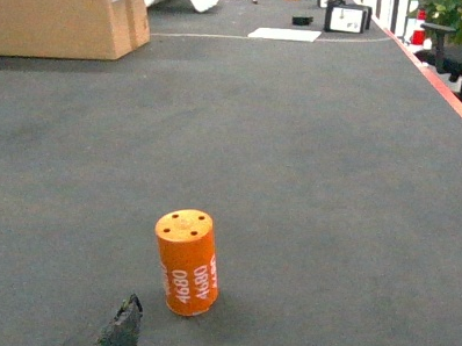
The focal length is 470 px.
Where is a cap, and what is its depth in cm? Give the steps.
Location: (185, 225)
Endpoints: (157, 226), (211, 226)
Span in the image = 211 - 157 = 54 px
True span ≈ 4.3 cm
Depth = focal length * true span / span in the image = 470 * 4.3 / 54 = 37.4 cm
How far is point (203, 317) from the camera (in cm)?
39.7
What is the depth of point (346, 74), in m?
1.100
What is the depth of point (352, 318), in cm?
40.1
